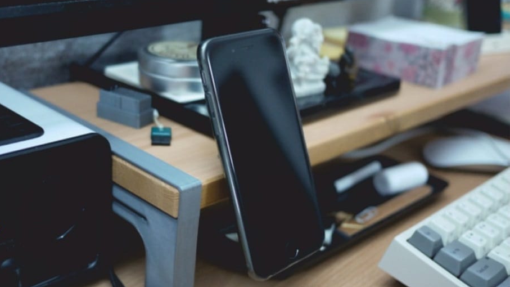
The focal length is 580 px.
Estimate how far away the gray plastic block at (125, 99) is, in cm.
53.5
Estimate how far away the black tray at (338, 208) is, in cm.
62.5
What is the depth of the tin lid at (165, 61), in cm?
57.1
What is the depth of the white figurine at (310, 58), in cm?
59.7
